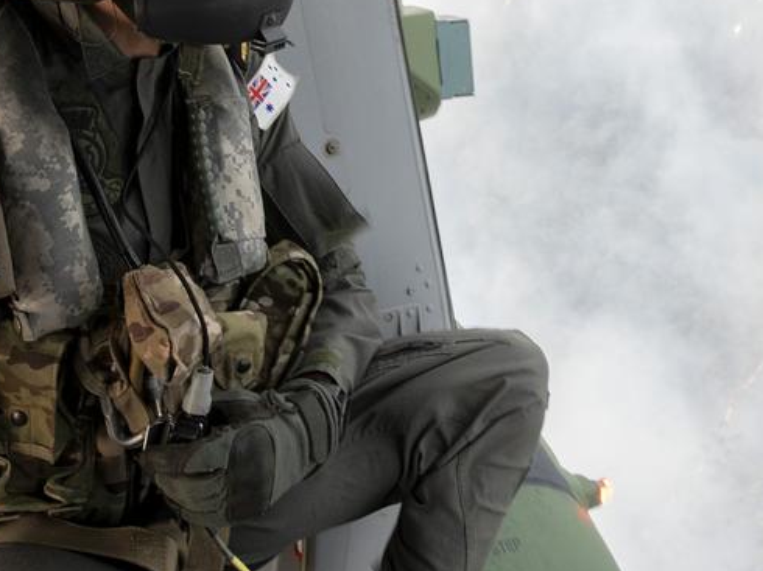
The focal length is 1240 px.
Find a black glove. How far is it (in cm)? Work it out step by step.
Location: (249, 453)
Edges: (165, 500), (340, 399)
Size in pixels = √((340 − 165)² + (500 − 399)²) = 202 px
Actual size ≈ 16.3 cm
Depth = focal length × actual size / size in pixels = 1240 × 16.3 / 202 = 100.1 cm
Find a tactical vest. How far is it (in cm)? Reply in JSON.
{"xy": [39, 316], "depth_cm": 94.2}
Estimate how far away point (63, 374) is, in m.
0.96
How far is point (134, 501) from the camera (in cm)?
104.5
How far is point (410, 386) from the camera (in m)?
1.14
